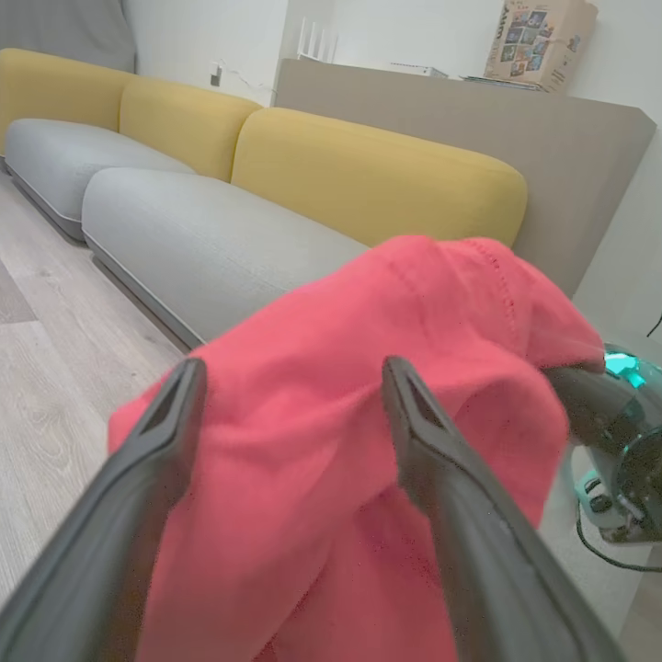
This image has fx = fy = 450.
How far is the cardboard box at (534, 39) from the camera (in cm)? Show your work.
Physical span ≈ 28.7 cm
Opposite edges: (496, 27), (580, 54)
Apparent span = √((580 - 496)² + (54 - 27)²) = 88 px
Distance from the camera = focal length · physical span / apparent span = 450 · 28.7 / 88 = 146.8 cm
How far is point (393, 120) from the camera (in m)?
1.628
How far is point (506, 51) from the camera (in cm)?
146.5
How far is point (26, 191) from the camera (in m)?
2.110
